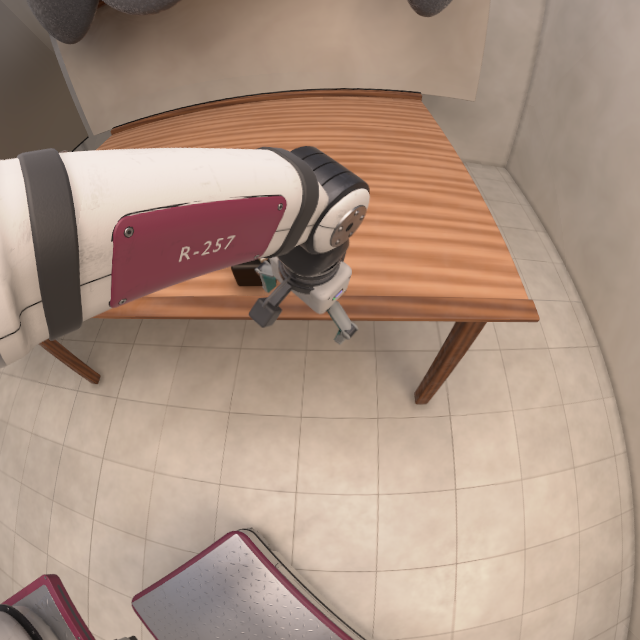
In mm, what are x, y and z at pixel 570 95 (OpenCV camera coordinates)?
(1541, -1381, 1148)

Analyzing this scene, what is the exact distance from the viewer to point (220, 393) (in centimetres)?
127.2

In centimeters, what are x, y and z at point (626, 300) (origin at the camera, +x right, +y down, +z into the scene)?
(152.3, -9.7, 104.2)

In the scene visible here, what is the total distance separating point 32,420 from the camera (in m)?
1.185

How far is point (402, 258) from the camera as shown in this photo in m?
0.623

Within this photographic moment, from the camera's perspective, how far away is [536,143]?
166.9 cm

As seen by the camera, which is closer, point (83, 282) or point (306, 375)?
point (83, 282)

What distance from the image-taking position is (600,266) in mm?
1234

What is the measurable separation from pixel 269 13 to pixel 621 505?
2932mm

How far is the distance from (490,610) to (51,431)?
215.5 centimetres

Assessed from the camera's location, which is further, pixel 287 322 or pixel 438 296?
pixel 287 322

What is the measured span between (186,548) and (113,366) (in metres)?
0.949

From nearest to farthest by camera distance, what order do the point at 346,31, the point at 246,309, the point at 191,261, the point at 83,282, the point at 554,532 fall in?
the point at 83,282 → the point at 191,261 → the point at 246,309 → the point at 554,532 → the point at 346,31

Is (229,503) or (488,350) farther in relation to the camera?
(488,350)

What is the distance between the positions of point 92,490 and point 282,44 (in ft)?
7.750

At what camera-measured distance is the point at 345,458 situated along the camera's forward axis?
1104 mm

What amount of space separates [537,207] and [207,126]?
2182mm

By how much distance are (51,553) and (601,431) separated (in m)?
2.691

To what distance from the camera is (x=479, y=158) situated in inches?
85.82

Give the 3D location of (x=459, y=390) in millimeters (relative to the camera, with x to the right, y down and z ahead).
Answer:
(586, 296, 1218)

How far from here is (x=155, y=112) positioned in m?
1.489

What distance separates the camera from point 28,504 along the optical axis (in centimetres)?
92.5

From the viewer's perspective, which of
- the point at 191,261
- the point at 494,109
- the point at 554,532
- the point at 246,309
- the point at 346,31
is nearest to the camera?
the point at 191,261
